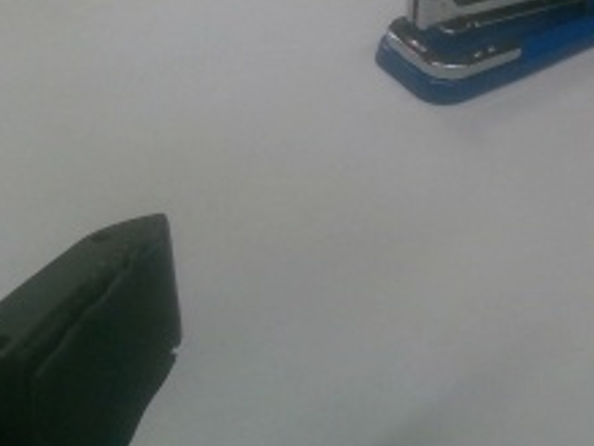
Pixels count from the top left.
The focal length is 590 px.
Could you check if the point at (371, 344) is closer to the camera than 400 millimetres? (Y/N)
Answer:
Y
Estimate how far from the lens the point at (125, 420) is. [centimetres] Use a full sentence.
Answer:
Measured from the camera, the point at (125, 420) is 8.1 centimetres away.
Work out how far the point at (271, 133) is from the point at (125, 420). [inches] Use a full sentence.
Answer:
In the real scene, the point at (271, 133) and the point at (125, 420) are separated by 7.0 inches, point to point.
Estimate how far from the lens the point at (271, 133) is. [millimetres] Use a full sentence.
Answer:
In this image, the depth of the point at (271, 133) is roughly 247 millimetres.
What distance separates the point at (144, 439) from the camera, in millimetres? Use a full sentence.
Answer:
In this image, the depth of the point at (144, 439) is roughly 161 millimetres.
